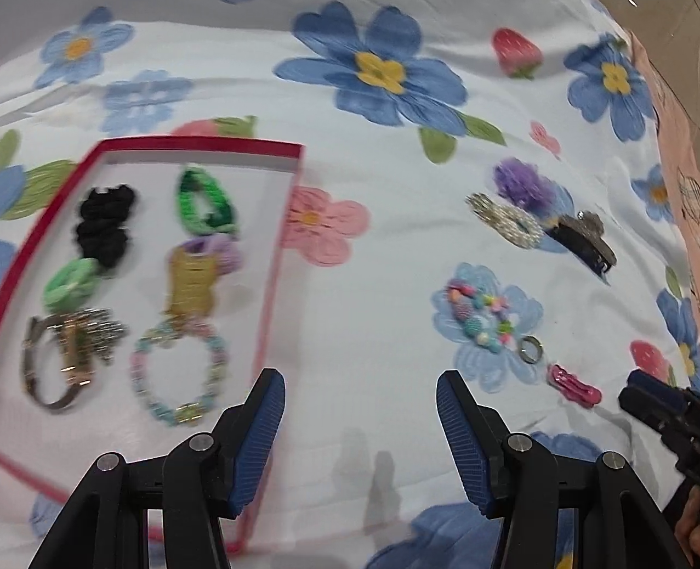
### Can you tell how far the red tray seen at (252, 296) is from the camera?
~21.3 cm.

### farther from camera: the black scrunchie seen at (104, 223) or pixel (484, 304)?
Pixel (484, 304).

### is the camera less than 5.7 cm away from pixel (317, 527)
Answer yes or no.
No.

